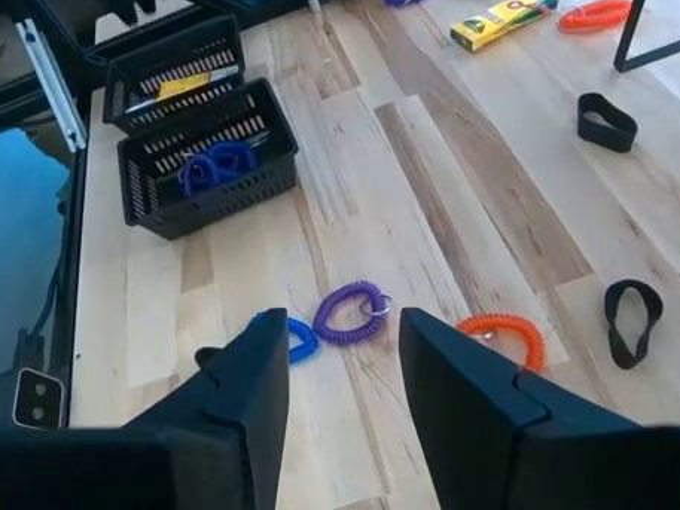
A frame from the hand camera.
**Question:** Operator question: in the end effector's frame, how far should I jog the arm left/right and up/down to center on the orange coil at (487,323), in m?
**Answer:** 0.110m to the right, 0.109m down

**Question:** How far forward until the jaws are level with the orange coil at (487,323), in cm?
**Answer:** 18.9cm

